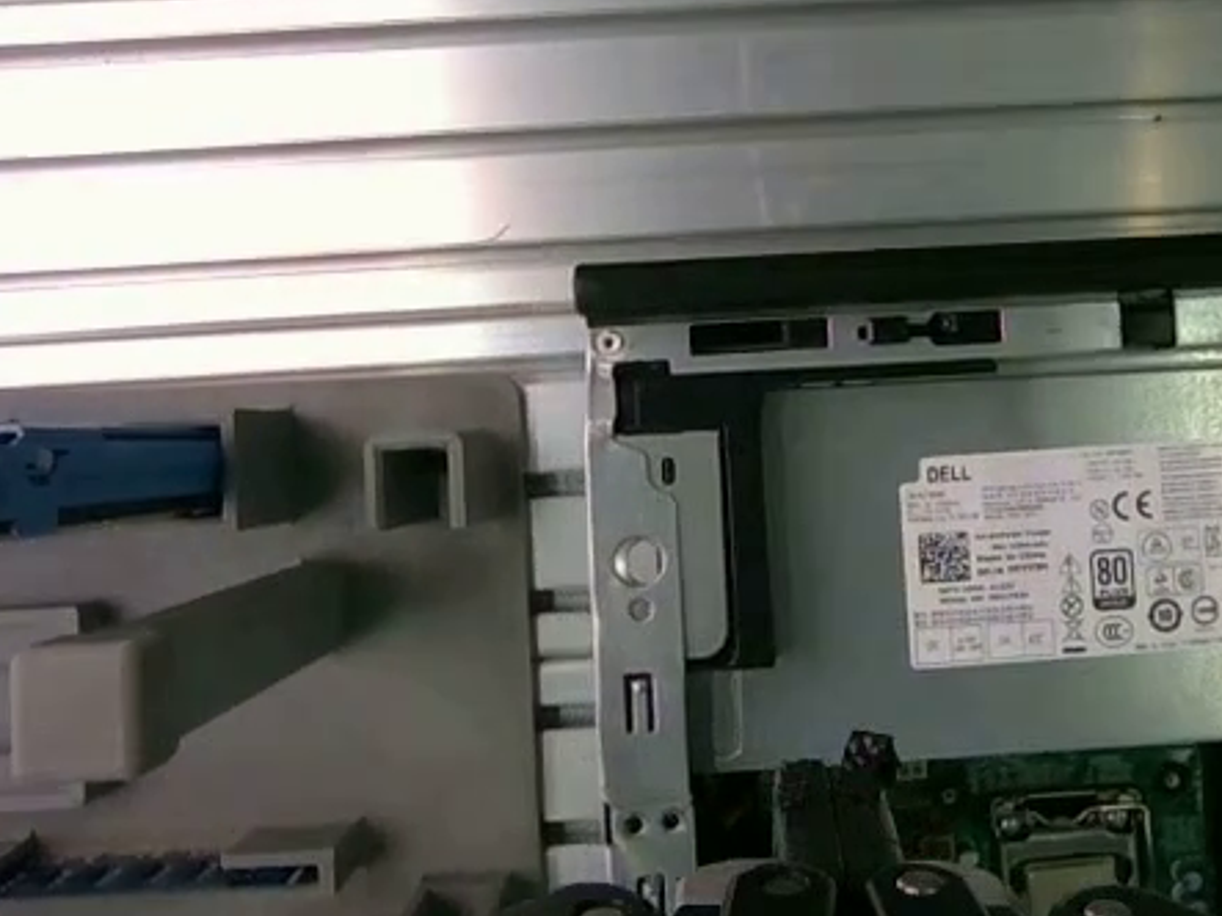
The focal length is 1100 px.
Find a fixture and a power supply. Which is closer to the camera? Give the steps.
Fixture: at (213, 644), depth ≈ 27.0 cm
Power supply: at (1041, 566), depth ≈ 22.0 cm
Depths: 22.0 < 27.0
Answer: power supply
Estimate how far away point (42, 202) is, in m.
0.375
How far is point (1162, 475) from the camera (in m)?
0.221
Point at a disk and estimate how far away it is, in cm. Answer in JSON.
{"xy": [48, 481], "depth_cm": 24.8}
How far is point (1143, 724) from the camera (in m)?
0.220
